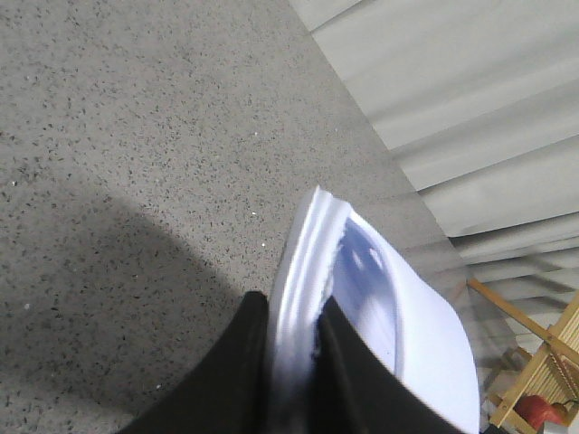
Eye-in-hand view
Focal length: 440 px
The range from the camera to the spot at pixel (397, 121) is 70 cm.
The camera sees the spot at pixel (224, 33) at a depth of 41 cm.
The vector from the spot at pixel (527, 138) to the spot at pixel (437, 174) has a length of 15 cm.
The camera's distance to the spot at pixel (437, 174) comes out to 79 cm.
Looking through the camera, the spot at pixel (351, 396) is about 7 cm away.
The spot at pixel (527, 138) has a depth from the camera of 70 cm.
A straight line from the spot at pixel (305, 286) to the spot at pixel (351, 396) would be 3 cm long.
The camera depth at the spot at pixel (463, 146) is 74 cm.
